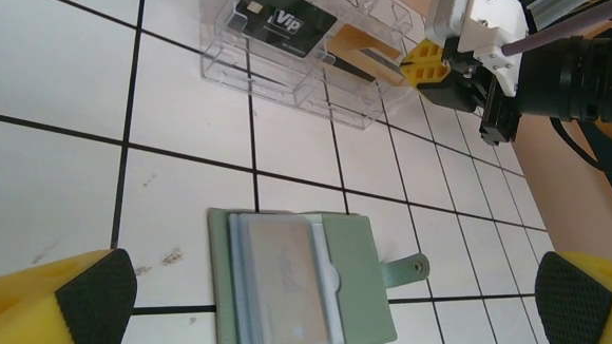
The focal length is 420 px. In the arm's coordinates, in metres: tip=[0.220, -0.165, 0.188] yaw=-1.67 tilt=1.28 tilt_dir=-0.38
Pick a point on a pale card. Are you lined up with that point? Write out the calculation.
Pale card: at (281, 285)
Spot straight below the gripper: below the picture
Error right in the picture: about 0.108 m
Error up in the picture: about 0.064 m
Picture right, in the arm's axes = (cos(yaw), sin(yaw)) = (cos(-1.67), sin(-1.67)) = (-0.099, -0.995)
Picture up, in the arm's axes = (-sin(yaw), cos(yaw)) = (0.995, -0.099)
Move = error right * picture right + error up * picture up = 0.108 * (-0.099, -0.995) + 0.064 * (0.995, -0.099) = (0.053, -0.114) m
New position = tip + move = (0.220, -0.165) + (0.053, -0.114) = (0.273, -0.279) m
Length of the move = sqrt(0.053^2 + (-0.114)^2) = 0.126 m
Lined up (within 0.02 m)? 0.126 >= 0.02, so no
